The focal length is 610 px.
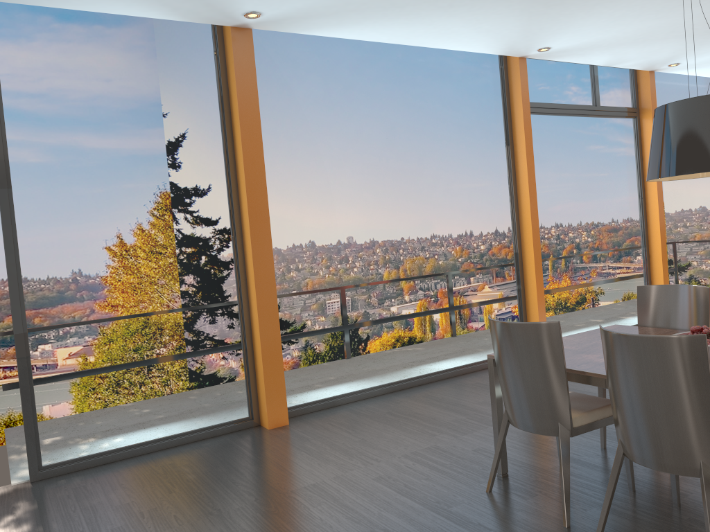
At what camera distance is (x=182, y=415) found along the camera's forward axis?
4.69m

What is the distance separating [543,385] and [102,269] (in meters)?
3.11

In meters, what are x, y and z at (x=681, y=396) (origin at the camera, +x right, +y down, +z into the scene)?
(1.27, 0.53, 2.40)

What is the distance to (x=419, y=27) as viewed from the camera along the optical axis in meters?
5.12

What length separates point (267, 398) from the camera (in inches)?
190

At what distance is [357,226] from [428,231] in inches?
31.5

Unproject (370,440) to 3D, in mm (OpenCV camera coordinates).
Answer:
(111, 1281, 4366)

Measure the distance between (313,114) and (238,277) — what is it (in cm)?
155

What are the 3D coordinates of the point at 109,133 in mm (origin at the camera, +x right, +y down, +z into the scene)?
(-1774, -920, 4438)

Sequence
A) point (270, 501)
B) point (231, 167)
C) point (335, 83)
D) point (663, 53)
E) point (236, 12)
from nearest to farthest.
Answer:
point (270, 501)
point (236, 12)
point (231, 167)
point (335, 83)
point (663, 53)

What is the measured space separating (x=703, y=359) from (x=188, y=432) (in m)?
3.63

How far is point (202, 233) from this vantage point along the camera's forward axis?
15.7ft

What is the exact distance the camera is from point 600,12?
5162 millimetres

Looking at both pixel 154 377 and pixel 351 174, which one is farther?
pixel 351 174

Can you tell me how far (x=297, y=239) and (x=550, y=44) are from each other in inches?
124

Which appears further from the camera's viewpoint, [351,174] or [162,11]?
[351,174]

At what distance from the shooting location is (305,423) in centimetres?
492

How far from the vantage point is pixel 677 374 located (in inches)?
93.9

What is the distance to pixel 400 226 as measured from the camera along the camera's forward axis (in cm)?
576

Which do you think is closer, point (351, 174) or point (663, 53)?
point (351, 174)

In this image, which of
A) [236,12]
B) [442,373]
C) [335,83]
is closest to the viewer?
[236,12]

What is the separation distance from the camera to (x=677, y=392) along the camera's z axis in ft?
7.87

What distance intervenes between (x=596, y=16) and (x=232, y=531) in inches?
191
